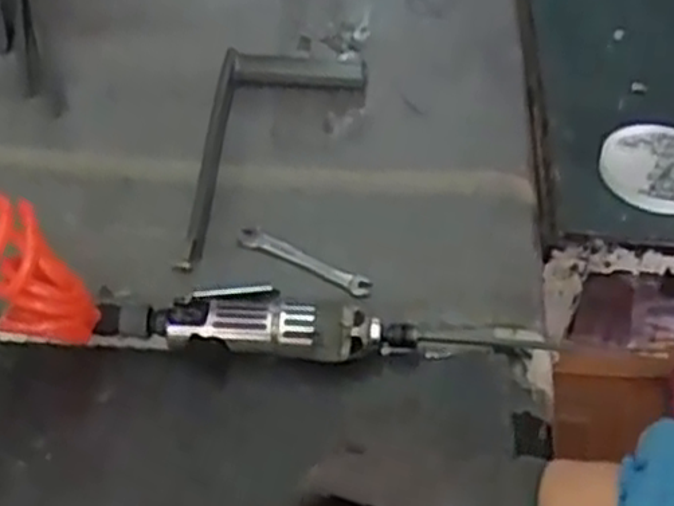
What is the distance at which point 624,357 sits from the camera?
1.104m

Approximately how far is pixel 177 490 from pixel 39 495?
0.309ft

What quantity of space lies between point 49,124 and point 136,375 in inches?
13.59

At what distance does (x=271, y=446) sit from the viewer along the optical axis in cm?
61.5

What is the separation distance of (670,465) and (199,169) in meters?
0.528

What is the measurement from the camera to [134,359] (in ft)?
2.289

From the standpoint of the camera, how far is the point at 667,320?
46.02 inches

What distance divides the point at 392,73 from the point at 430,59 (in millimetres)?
67

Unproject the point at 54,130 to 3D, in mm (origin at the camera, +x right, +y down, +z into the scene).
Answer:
(-282, -122, 909)

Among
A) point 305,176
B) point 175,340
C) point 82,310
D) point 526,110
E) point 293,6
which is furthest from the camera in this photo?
point 293,6

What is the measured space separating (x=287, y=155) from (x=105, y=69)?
27.1 centimetres

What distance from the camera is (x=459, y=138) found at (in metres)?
0.911

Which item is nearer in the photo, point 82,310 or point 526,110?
point 82,310

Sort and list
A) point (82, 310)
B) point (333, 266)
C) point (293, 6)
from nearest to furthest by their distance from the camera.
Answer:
point (82, 310)
point (333, 266)
point (293, 6)

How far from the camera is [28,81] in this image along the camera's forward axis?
0.942 meters

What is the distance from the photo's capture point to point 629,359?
1100 mm

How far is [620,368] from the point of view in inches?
43.24

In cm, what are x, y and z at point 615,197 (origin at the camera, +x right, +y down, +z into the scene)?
(25.5, -5.0, 85.3)

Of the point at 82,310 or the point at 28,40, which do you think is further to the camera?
the point at 28,40

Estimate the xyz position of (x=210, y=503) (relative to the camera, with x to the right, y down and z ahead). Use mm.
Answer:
(-83, 165, 599)

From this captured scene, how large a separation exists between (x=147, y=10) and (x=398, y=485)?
0.786 m

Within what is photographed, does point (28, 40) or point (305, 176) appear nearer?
point (305, 176)

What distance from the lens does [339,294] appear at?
2.454ft
